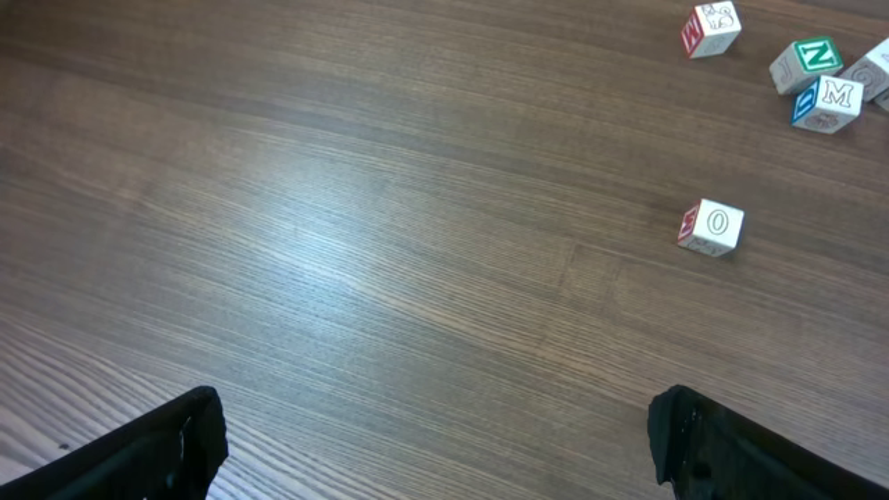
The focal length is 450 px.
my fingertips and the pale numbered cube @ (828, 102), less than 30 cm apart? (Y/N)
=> N
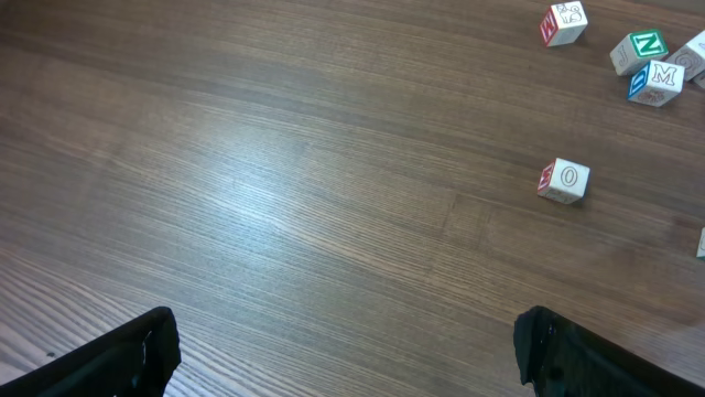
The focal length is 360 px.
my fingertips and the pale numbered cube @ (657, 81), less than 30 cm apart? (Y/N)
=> N
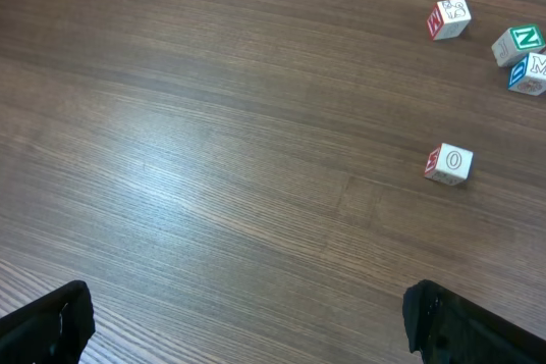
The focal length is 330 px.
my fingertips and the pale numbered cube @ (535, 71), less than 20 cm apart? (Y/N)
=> N
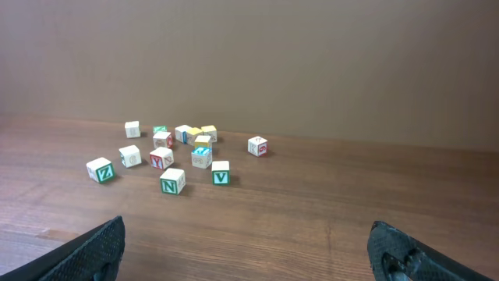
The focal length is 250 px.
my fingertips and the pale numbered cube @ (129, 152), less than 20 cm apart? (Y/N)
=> N
